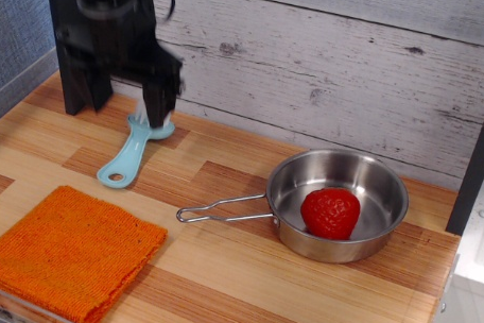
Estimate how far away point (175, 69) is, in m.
0.465
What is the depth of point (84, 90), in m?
0.520
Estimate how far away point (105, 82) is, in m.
0.532
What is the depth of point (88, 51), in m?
0.484
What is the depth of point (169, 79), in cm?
48.2
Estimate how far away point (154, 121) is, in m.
0.510
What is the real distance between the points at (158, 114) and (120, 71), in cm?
4.3
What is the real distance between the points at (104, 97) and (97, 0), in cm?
11.5
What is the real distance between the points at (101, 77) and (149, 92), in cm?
6.2
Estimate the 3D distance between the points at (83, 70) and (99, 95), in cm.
3.5
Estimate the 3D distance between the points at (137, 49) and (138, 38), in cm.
0.8
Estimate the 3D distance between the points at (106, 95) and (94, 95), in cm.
1.9
